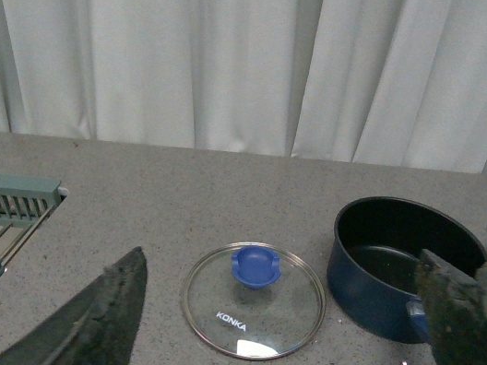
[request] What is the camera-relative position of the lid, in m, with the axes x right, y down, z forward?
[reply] 0.012, 0.127, 0.437
